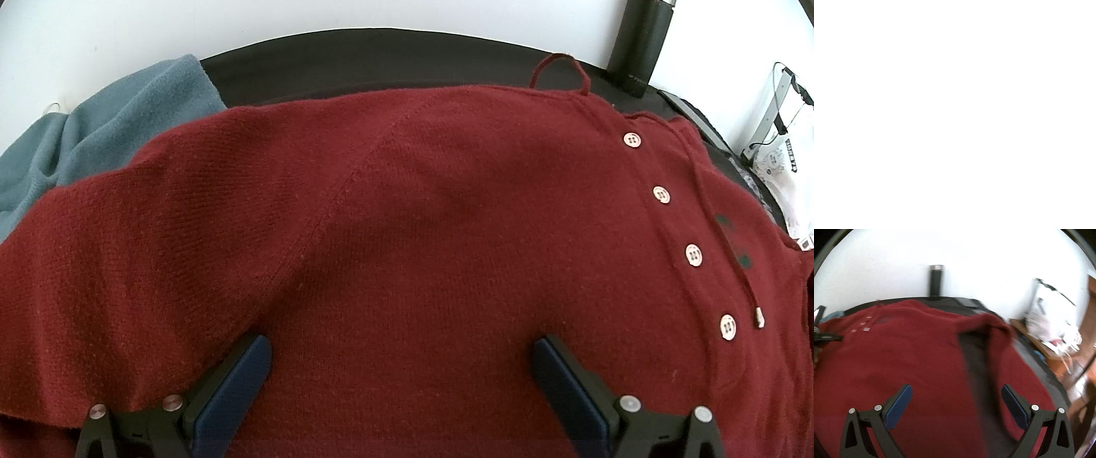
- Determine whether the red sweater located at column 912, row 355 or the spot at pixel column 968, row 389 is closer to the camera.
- the spot at pixel column 968, row 389
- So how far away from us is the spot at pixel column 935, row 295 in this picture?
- 17.9 in
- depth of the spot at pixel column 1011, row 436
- 4.0 in
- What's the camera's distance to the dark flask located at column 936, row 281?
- 16.2 in
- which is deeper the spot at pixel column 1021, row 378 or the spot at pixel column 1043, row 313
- the spot at pixel column 1043, row 313
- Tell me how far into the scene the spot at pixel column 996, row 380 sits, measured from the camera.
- 6.4 in
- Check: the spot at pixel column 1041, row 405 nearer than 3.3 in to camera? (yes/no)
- no
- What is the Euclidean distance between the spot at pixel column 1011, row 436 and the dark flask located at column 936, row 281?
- 22.2 in
